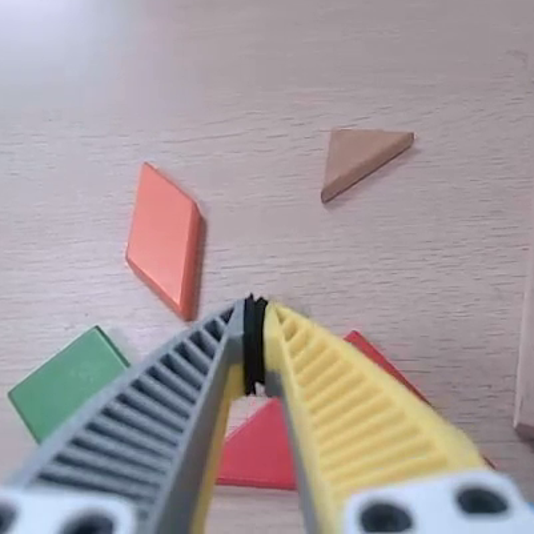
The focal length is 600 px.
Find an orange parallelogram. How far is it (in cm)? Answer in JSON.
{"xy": [165, 239], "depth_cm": 22.9}
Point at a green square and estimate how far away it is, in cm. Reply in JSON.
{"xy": [68, 382], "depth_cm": 20.1}
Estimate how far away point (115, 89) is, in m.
0.293
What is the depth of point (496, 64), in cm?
27.3
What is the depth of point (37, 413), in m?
0.197
